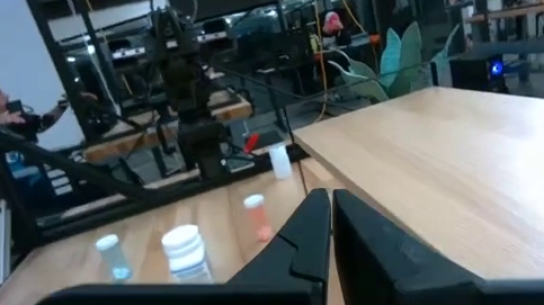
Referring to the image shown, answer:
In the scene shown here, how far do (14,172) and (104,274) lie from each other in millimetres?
312

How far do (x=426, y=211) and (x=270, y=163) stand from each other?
0.603 m

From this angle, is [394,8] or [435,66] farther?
[394,8]

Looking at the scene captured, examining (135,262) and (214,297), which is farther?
(135,262)

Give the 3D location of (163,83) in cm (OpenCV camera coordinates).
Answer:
(-17.1, -11.0, 59.9)

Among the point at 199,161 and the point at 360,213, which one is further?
the point at 199,161

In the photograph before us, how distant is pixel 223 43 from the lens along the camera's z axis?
0.580m

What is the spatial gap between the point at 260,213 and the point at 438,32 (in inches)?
194.11

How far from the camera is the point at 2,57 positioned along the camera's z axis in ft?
11.930

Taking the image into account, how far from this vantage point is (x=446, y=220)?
0.179 meters

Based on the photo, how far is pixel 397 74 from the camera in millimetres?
496

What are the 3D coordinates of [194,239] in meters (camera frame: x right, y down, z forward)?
(-0.083, 0.093, 0.405)

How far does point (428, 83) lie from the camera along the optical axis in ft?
1.572

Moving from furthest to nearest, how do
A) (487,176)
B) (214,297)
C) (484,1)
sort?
(484,1) > (487,176) > (214,297)

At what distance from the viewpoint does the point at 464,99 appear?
14.36 inches

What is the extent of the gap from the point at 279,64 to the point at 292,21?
2.003ft

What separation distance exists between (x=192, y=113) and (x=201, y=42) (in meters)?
0.177

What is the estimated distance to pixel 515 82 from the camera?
3511 mm

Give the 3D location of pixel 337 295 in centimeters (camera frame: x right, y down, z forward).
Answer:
(6.6, 14.4, 36.8)

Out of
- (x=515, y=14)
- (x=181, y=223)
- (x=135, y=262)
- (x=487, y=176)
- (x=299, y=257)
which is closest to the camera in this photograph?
(x=299, y=257)

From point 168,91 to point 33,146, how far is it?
296mm

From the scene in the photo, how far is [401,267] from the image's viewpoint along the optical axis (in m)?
0.061

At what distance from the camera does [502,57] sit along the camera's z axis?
345.7 centimetres
